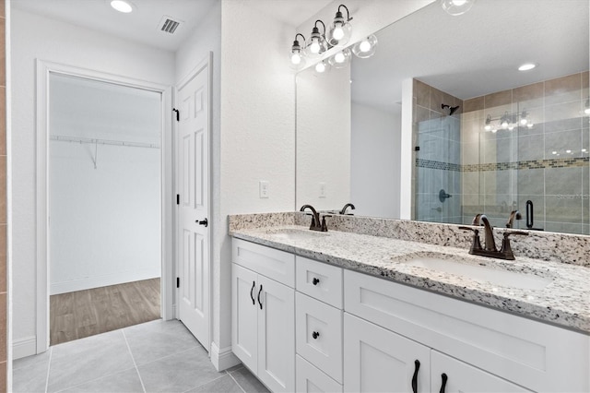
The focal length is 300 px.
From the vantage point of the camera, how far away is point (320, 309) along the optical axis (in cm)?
126

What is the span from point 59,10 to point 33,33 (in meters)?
0.26

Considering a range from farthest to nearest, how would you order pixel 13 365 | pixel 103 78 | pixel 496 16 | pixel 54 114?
pixel 54 114
pixel 103 78
pixel 13 365
pixel 496 16

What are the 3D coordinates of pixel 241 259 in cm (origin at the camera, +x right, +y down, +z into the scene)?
(-33, 39, 186)

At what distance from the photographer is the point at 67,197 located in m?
3.38

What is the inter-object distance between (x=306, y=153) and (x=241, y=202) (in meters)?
0.63

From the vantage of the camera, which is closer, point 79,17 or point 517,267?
point 517,267

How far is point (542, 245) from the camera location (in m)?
1.13

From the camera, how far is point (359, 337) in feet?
3.58

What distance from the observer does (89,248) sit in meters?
3.49

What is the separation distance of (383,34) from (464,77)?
23.1 inches

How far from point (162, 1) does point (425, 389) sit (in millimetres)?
2525

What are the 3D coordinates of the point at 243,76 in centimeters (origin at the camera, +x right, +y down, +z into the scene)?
(-35, -82, 204)

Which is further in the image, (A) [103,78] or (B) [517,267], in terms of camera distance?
(A) [103,78]

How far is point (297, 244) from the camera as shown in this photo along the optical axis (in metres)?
1.42

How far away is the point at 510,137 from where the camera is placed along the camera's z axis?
1.20 meters

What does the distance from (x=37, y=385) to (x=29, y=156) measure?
150 centimetres

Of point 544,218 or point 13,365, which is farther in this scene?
point 13,365

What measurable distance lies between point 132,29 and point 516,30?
2538 millimetres

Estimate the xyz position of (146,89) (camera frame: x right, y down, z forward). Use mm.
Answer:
(-1304, -941, 2617)

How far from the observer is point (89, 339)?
7.61ft

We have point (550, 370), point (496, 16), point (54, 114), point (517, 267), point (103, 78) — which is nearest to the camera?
point (550, 370)

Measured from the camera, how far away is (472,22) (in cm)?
136
